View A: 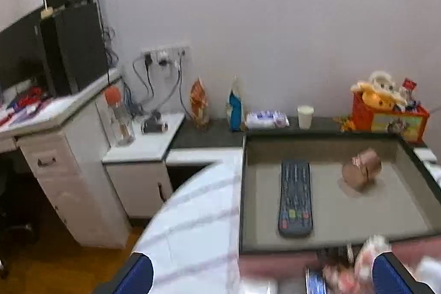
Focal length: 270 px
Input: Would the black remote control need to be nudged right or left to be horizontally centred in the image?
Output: Left.
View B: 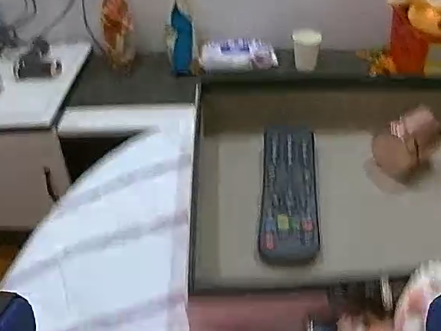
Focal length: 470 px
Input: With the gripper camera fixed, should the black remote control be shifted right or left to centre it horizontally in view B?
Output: Left.
